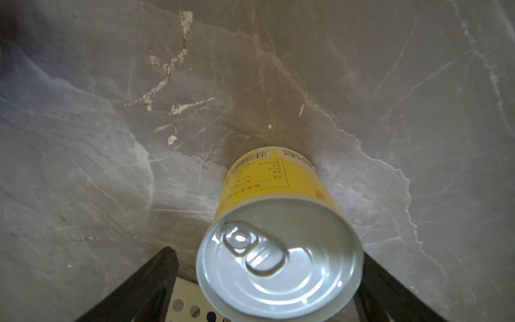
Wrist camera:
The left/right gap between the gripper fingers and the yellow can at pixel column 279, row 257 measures 0.9 centimeters right.
